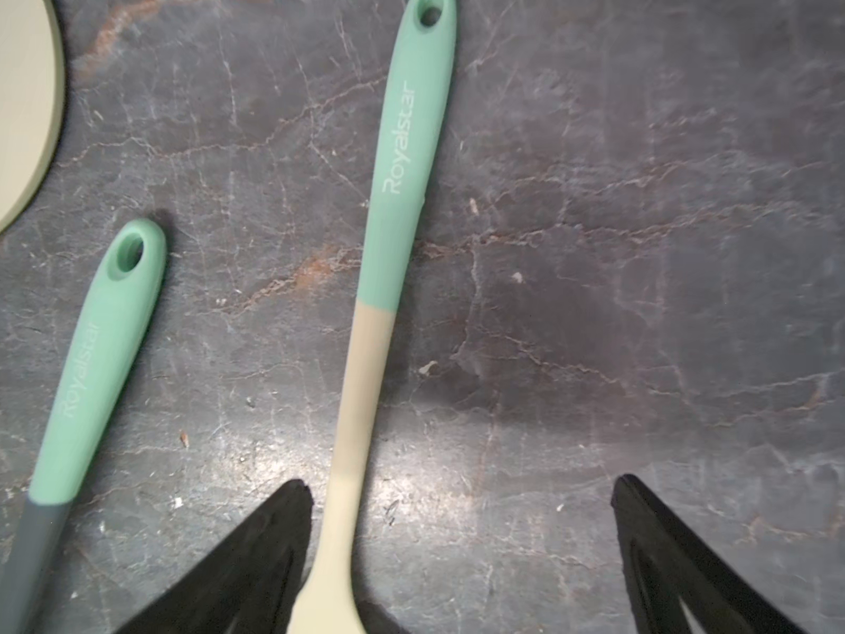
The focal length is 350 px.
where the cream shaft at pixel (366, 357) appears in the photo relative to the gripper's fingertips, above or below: Above.
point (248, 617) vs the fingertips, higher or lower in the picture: Lower.
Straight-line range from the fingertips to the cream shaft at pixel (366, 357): 55 millimetres.
